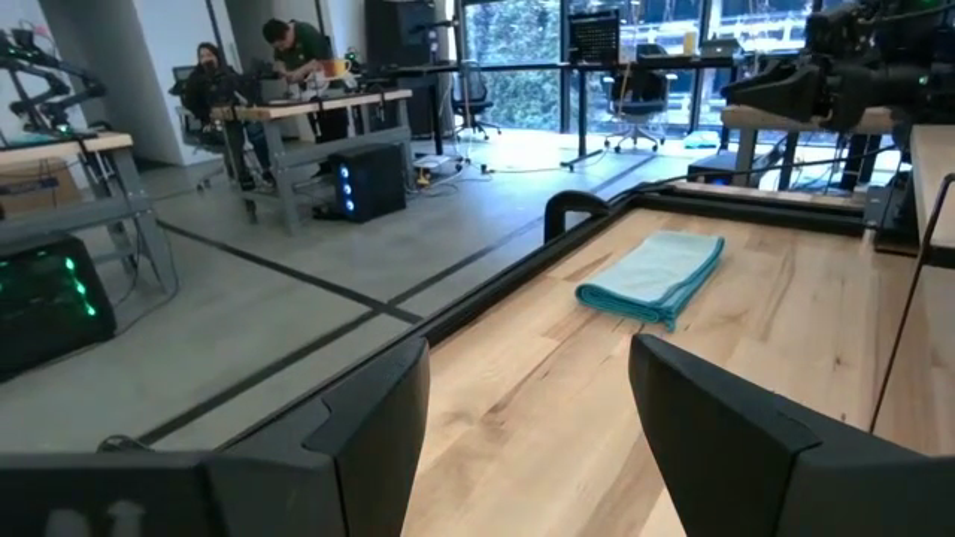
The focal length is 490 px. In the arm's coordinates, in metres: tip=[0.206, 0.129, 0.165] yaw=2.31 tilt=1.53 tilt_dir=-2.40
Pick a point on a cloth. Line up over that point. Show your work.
Cloth: at (645, 290)
Going straight down, the gripper lands: below the image
Error right in the image ≈ 0.148 m
Error up in the image ≈ 0.355 m
Image right, in the arm's axes = (cos(yaw), sin(yaw)) = (cos(2.31), sin(2.31)) = (-0.674, 0.739)
Image up, in the arm's axes = (-sin(yaw), cos(yaw)) = (-0.739, -0.674)
Move = error right * image right + error up * image up = 0.148 * (-0.674, 0.739) + 0.355 * (-0.739, -0.674) = (-0.362, -0.130) m
New position = tip + move = (0.206, 0.129) + (-0.362, -0.130) = (-0.156, -0.001) m
Distance to move = sqrt((-0.362)^2 + (-0.130)^2) = 0.385 m
Lined up before moving (within 0.02 m)? 0.385 >= 0.02, so no
